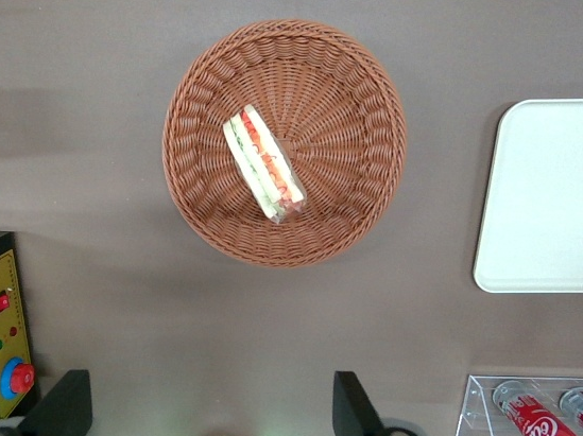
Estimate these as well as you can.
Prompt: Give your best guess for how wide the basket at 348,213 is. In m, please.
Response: 0.290 m

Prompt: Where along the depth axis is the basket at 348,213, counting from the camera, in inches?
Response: 21.4 in

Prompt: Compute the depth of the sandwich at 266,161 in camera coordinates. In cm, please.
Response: 46.3 cm

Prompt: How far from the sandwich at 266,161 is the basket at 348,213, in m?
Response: 0.149 m

